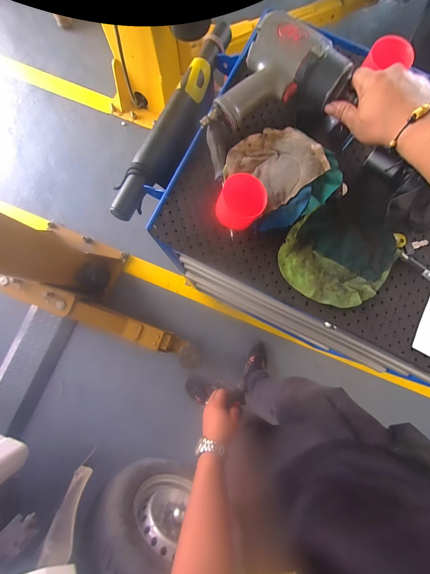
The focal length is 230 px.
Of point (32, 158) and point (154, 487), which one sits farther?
point (32, 158)

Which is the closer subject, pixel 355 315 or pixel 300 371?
pixel 355 315

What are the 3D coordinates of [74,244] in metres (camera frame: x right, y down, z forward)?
(-0.777, -0.232, 1.293)

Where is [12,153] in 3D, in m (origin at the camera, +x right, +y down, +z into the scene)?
(-1.195, -0.784, 1.383)

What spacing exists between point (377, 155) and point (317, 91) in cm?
13.3

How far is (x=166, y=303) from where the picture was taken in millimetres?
1335

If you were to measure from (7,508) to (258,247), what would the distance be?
4.233 ft

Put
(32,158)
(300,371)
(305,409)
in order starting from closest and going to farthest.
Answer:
1. (305,409)
2. (300,371)
3. (32,158)

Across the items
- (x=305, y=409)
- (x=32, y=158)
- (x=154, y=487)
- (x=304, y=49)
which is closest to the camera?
(x=304, y=49)

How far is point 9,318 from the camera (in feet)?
5.065

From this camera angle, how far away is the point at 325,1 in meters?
1.306

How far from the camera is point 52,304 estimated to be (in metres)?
1.106

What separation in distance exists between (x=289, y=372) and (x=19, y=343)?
1476 mm

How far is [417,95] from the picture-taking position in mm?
292

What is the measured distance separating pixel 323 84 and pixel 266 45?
108mm

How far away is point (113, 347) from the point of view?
4.401 ft

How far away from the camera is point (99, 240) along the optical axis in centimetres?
139.0

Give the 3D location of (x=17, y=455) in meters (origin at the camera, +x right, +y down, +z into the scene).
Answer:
(-0.757, 0.645, 0.901)

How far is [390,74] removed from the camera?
0.299 metres

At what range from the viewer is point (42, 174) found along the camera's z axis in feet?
4.519

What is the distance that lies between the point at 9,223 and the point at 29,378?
37.96 inches

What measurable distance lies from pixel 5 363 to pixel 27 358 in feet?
0.381
